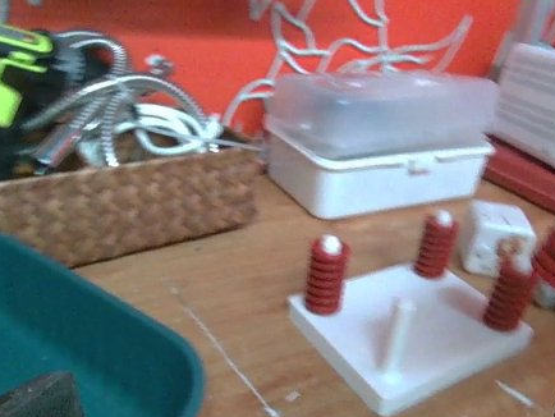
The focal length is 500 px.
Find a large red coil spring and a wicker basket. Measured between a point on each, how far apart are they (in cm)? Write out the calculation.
Large red coil spring: at (512, 294), depth ~ 37.2 cm
Wicker basket: at (88, 215), depth ~ 39.7 cm
Difference across the image ~ 33.4 cm
Depth difference = 39.7 - 37.2 = 2.5 cm
Distance = sqrt(difference across the image**2 + depth difference**2) = sqrt(33.4**2 + 2.5**2) = 33.5 cm
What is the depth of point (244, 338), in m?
0.368
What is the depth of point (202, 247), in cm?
47.2
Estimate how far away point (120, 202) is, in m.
0.408
